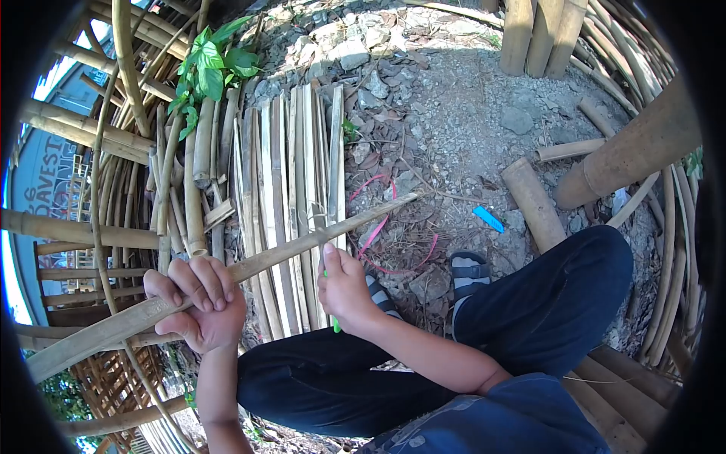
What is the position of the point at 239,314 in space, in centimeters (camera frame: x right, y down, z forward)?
(-12.3, 8.4, 20.6)

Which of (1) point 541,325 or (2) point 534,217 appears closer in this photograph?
(1) point 541,325

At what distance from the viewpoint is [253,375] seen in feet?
0.849

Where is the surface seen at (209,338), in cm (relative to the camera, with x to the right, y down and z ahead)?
(-14.1, 10.0, 16.9)

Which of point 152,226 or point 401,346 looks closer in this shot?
point 401,346

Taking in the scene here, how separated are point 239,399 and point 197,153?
0.855 m

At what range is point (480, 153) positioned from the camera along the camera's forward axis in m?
0.573

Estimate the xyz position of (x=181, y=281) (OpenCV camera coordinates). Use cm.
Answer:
(-15.5, 4.3, 15.7)

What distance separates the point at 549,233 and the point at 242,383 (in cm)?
67.8

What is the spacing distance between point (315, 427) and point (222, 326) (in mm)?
261

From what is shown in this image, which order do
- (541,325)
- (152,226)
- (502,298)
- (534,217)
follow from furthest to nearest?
(152,226) > (534,217) > (502,298) > (541,325)

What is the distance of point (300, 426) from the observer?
27.3 cm

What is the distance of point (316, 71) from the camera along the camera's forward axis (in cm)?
76.3

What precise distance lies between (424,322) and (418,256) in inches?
7.30

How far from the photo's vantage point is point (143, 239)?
3.510 feet

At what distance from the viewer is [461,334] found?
483mm

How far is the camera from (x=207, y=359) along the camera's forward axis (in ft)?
0.673

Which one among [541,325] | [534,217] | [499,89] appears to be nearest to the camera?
[541,325]

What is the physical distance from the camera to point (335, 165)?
67.0cm

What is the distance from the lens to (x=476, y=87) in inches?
22.78

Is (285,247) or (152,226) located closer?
(285,247)

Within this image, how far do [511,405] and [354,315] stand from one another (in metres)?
0.222

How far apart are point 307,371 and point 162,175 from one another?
100.2 centimetres
